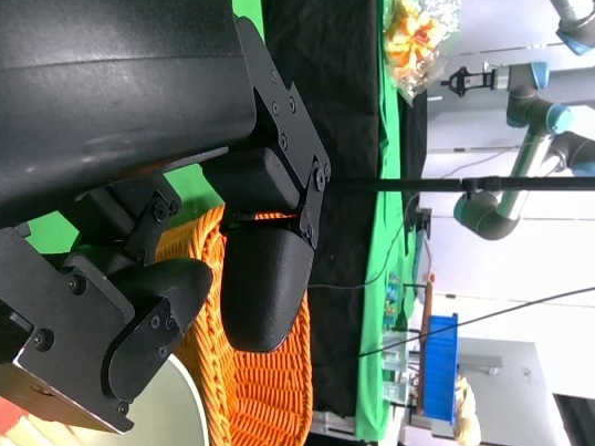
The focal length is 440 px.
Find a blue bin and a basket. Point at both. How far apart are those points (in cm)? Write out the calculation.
Blue bin: pixel (441, 344), depth ≈ 107.2 cm
Basket: pixel (257, 396), depth ≈ 50.0 cm
Difference across the image ≈ 45.0 cm
Depth difference = 107.2 - 50.0 = 57.2 cm
Total distance = sqrt(difference across the image^2 + depth difference^2) = sqrt(45.0^2 + 57.2^2) = 72.8 cm
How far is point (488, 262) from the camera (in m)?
2.005
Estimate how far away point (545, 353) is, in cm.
208.5
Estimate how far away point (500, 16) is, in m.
1.523
